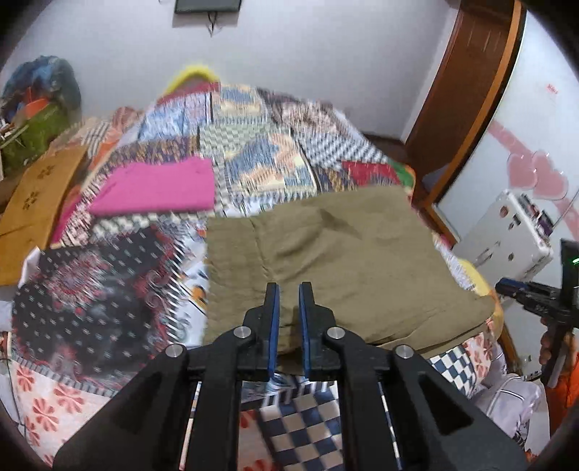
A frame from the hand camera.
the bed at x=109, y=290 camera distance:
182mm
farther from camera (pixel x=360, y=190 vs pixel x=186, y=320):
Pixel x=360, y=190
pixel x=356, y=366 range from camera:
61mm
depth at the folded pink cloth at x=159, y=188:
342mm
